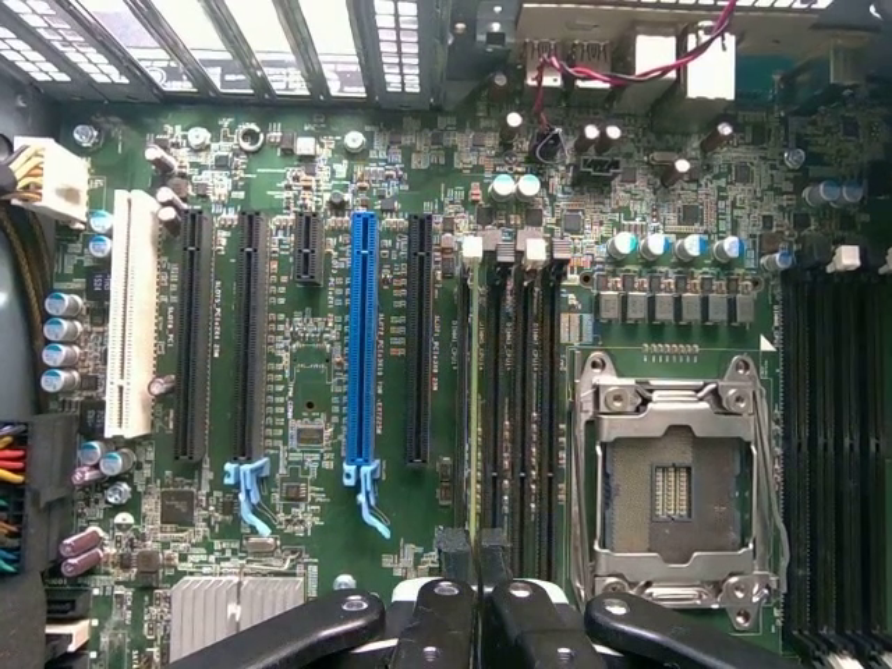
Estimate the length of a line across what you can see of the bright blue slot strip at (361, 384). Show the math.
Actual size: about 11.0 cm
Endpoints: (355, 211), (367, 523)
Size in the image = sqrt((367 - 355)^2 + (523 - 211)^2) = 312 px
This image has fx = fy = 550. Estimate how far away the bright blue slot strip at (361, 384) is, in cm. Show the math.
Depth = focal length * actual size / size in the image = 550 * 11.0 / 312 = 19.4 cm
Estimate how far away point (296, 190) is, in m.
0.207
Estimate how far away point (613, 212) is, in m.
0.211
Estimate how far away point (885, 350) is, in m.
0.211
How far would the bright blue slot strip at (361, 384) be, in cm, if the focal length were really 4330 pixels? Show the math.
Depth = focal length * actual size / size in the image = 4330 * 11.0 / 312 = 152.7 cm
